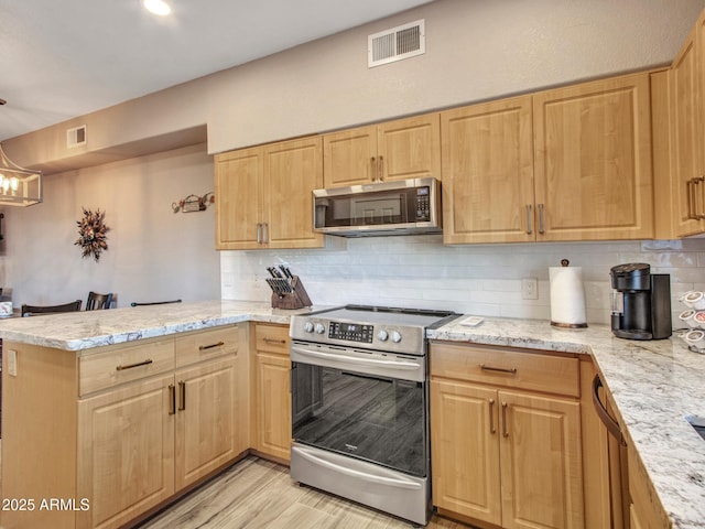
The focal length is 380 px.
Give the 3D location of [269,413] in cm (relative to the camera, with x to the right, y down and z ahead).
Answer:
(-52, 93, 236)

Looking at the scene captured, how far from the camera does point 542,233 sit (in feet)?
6.22

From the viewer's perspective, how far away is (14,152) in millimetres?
4363

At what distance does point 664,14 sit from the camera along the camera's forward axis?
171 centimetres

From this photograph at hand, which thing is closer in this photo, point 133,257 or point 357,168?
point 357,168

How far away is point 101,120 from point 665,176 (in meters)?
4.36

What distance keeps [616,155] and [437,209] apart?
2.77ft

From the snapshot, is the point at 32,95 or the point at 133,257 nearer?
the point at 32,95

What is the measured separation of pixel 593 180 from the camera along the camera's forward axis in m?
1.79

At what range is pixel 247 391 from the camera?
240cm

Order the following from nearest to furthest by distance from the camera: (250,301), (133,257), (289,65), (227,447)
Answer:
1. (227,447)
2. (289,65)
3. (250,301)
4. (133,257)

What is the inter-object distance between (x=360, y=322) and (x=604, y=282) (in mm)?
1317

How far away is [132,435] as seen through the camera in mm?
1755

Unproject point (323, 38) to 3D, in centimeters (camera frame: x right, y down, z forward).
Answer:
(-20, -152, 254)

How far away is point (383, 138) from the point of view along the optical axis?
229 cm

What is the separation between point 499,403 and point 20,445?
221cm

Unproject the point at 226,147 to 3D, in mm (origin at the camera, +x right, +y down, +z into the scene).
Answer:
(-972, -904, 2912)

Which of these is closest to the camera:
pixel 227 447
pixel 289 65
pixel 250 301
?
pixel 227 447

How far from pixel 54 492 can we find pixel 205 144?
9.58 feet

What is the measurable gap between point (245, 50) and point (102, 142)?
190cm

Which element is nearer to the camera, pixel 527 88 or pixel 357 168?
pixel 527 88

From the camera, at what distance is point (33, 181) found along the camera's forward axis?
132 inches

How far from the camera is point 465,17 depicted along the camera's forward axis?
2107mm
